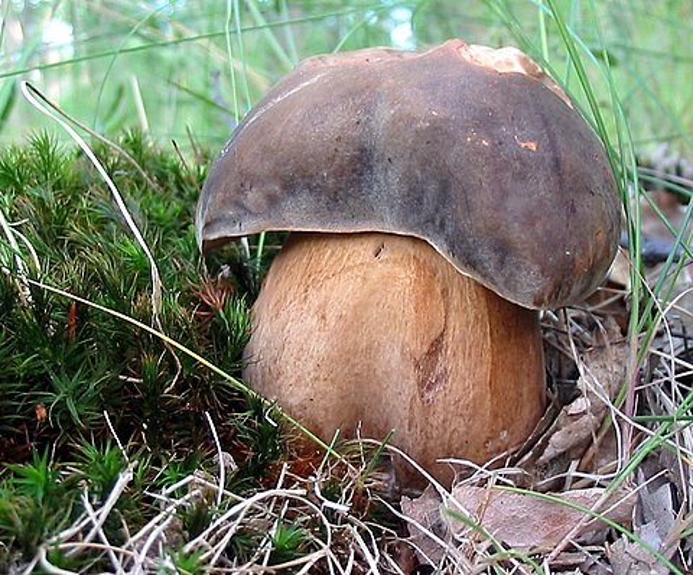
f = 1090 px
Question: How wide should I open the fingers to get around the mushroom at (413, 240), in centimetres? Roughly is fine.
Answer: I'd put it at 10 centimetres.

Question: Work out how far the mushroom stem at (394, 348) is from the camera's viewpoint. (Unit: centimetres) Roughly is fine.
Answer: 26 centimetres or so.

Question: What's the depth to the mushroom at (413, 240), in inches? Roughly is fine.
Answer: It's about 10 inches away.

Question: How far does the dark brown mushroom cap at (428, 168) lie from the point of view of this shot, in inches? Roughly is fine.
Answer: Approximately 10 inches.

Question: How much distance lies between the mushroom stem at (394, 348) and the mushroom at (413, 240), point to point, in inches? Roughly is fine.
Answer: About 1 inch, straight-line.

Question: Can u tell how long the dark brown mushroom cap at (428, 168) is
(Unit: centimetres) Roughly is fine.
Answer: Maybe 9 centimetres.

